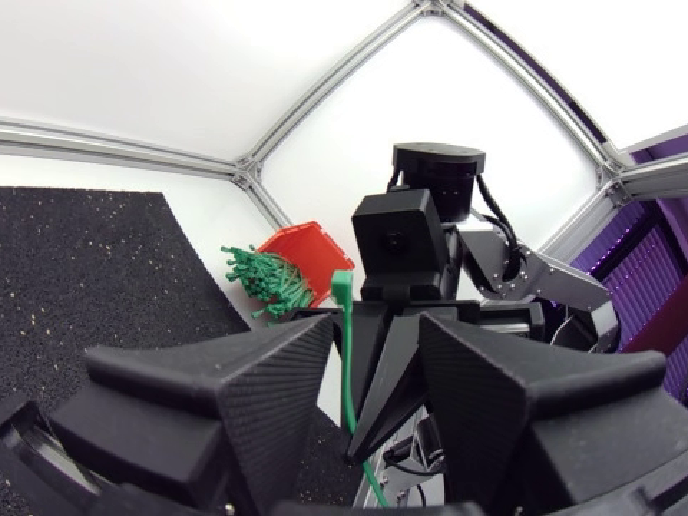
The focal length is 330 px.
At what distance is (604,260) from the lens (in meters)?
2.01

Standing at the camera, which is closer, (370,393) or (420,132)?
(370,393)

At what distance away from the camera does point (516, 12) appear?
48.0cm

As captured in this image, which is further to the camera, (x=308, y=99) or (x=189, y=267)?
(x=308, y=99)

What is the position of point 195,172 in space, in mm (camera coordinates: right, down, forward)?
(-361, -197, 707)

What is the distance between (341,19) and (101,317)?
754 mm

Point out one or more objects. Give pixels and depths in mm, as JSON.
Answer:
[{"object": "red box", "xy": [311, 247], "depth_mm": 722}]

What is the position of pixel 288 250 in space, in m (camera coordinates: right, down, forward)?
(-0.122, -0.016, 0.709)

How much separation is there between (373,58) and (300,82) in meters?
0.21

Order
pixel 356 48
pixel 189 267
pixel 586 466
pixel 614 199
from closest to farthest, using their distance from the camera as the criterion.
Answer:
pixel 586 466 → pixel 189 267 → pixel 614 199 → pixel 356 48

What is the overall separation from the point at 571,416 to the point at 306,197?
2.827 ft

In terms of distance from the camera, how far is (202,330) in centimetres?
41.8

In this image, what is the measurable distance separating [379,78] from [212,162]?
48.5 cm

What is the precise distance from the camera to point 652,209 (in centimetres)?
173.3

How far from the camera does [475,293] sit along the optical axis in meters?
0.77

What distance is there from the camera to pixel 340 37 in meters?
0.68

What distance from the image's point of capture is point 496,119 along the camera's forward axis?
2.284ft

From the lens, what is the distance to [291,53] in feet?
2.06
